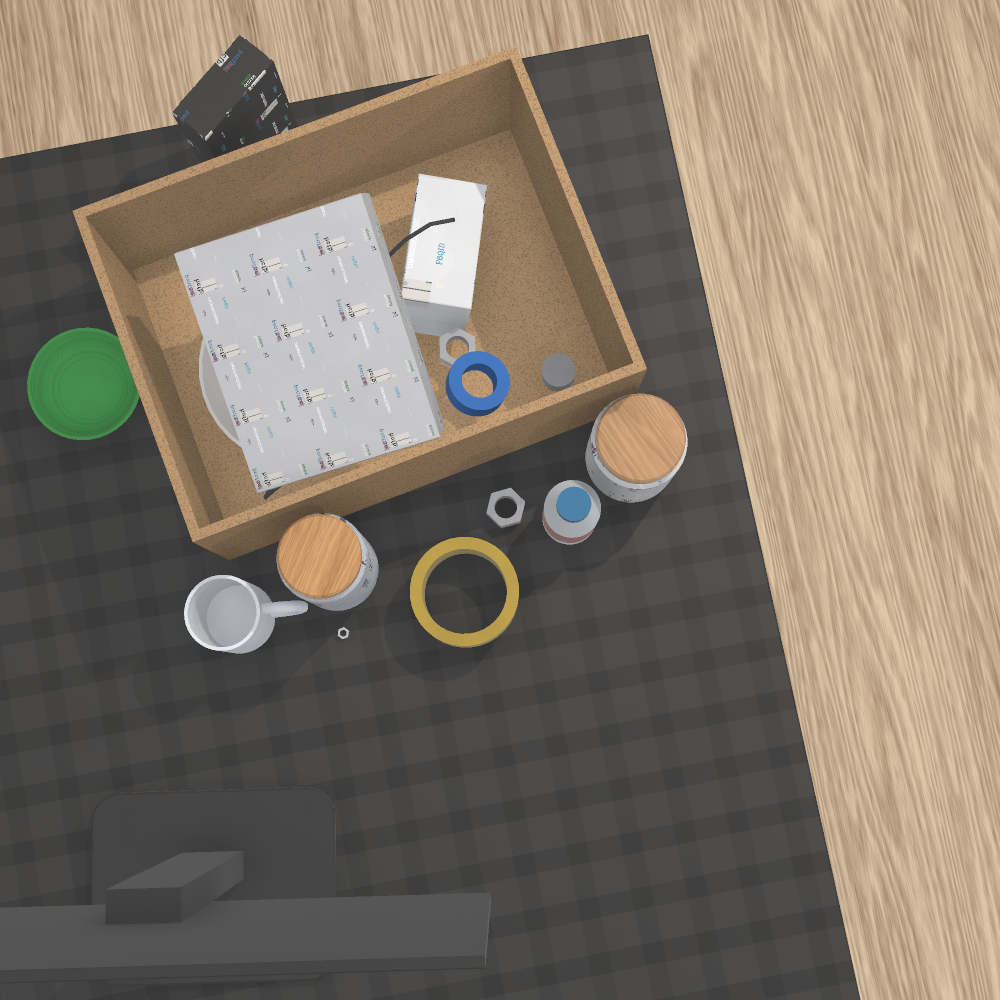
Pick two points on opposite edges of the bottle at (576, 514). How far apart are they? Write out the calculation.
Real size ~ 4.8 cm
Opposite edges: (546, 499), (595, 524)
Size in the image = sqrt((595 - 546)**2 + (524 - 499)**2) = 55 px
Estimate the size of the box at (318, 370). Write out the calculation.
Real size ~ 20.5 cm
Opposite edges: (271, 222), (349, 464)
Size in the image = sqrt((349 - 271)**2 + (464 - 222)**2) = 254 px
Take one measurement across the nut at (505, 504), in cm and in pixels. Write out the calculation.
Real size ~ 3.7 cm
Opposite edges: (500, 527), (510, 488)
Size in the image = sqrt((510 - 500)**2 + (527 - 488)**2) = 40 px
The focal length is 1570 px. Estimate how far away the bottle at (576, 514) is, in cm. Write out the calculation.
Depth = focal length * real size / size in the image = 1570 * 4.8 / 55 = 137.0 cm
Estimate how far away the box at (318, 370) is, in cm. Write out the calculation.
Depth = focal length * real size / size in the image = 1570 * 20.5 / 254 = 126.7 cm
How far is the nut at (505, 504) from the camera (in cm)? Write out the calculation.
Depth = focal length * real size / size in the image = 1570 * 3.7 / 40 = 145.2 cm
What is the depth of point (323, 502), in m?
1.336
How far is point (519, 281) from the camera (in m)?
1.479
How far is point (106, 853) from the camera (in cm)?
140.9
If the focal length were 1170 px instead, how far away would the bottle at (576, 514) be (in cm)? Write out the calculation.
Depth = focal length * real size / size in the image = 1170 * 4.8 / 55 = 102.1 cm
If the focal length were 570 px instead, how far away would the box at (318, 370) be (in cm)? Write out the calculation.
Depth = focal length * real size / size in the image = 570 * 20.5 / 254 = 46.0 cm
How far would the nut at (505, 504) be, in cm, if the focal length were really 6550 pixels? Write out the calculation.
Depth = focal length * real size / size in the image = 6550 * 3.7 / 40 = 605.9 cm
